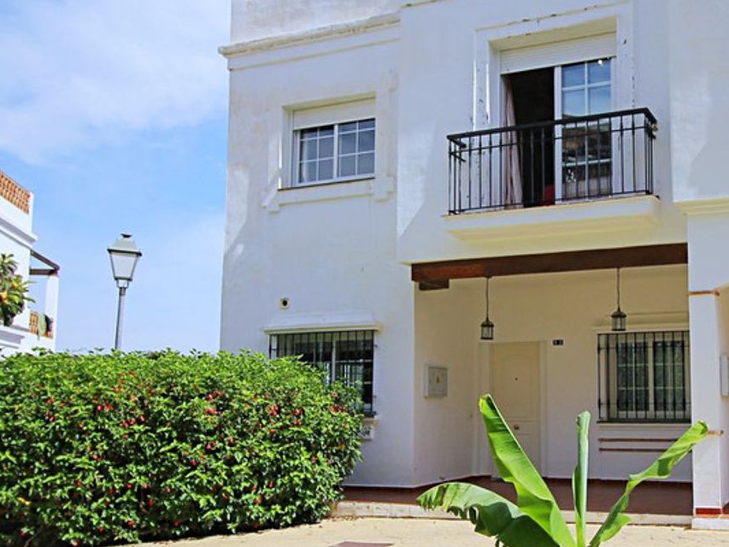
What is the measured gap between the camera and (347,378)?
541 inches

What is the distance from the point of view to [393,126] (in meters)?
13.7

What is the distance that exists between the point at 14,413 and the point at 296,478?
10.6 ft

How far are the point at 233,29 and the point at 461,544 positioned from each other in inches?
406

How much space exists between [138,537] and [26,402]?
1952mm

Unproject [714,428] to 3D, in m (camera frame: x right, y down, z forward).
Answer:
(4.09, 1.81, 9.29)

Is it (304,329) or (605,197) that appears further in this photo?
(304,329)

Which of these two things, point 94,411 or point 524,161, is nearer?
point 94,411

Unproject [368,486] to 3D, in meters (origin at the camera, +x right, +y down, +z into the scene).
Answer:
(0.10, 3.28, 13.03)

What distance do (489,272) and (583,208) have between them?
1915 mm

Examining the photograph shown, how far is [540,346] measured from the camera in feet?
46.1

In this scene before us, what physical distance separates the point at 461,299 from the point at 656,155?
4613 mm

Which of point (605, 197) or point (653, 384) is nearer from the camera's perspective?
point (605, 197)

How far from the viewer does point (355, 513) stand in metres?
11.6

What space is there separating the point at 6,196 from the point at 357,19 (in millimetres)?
15724

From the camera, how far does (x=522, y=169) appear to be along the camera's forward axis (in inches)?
479

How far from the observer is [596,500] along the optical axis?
11161mm

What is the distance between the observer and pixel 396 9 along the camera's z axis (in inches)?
544

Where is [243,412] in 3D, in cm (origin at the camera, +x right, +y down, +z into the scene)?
(-142, 174, 1088)

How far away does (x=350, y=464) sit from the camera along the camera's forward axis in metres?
12.1

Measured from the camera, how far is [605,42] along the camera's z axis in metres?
11.7
